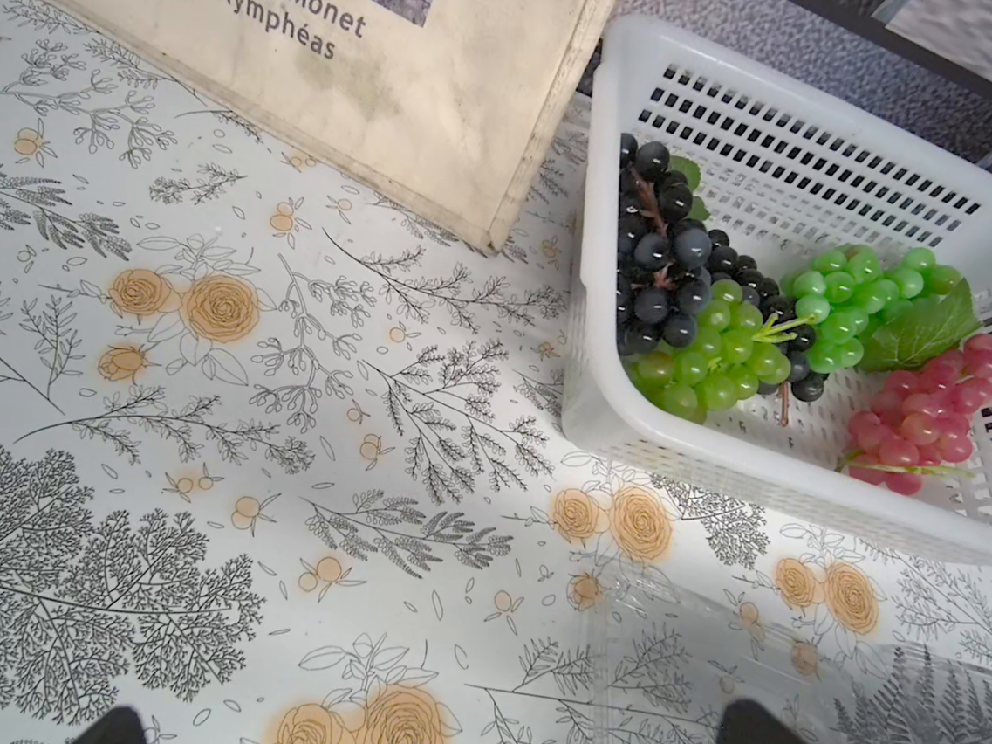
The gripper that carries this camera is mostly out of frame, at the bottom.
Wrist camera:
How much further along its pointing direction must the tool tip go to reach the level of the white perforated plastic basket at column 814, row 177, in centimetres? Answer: 35.8 cm
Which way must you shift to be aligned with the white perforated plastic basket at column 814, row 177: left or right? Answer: right
